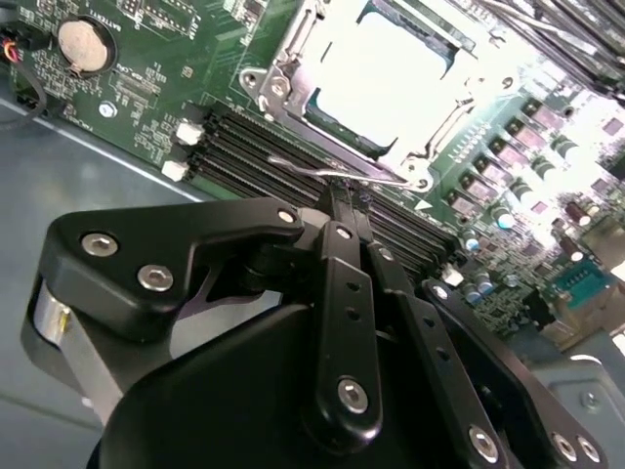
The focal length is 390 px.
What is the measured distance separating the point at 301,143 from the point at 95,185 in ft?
0.307

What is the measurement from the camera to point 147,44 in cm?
16.3

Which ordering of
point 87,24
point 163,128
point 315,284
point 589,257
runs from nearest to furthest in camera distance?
point 315,284 < point 87,24 < point 163,128 < point 589,257

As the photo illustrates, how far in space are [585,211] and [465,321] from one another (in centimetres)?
12.3

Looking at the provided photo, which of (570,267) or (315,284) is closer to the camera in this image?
(315,284)

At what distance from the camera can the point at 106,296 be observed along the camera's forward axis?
6.6 centimetres

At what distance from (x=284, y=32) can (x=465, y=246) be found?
0.441 feet

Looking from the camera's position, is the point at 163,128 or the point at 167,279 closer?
the point at 167,279

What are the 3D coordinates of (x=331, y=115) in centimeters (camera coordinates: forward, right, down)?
(16.7, 0.9, -5.0)

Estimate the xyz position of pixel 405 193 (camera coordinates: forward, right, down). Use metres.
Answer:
(0.194, 0.048, -0.019)

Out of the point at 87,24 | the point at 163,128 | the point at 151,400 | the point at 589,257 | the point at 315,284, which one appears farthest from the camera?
the point at 589,257

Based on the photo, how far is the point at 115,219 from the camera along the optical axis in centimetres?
8.0

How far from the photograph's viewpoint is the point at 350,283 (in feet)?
0.304

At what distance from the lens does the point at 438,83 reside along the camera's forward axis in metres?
0.158

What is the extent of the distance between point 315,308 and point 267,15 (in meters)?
0.126

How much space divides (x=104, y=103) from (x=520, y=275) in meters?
0.234

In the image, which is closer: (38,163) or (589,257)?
(38,163)

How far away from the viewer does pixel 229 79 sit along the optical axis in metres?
0.169

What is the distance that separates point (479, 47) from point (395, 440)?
150mm

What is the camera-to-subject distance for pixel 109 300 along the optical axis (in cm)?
6.7

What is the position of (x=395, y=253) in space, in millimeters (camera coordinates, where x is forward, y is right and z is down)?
(212, 46, 11)

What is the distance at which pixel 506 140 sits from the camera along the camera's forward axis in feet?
0.573

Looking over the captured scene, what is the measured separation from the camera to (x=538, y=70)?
0.519ft
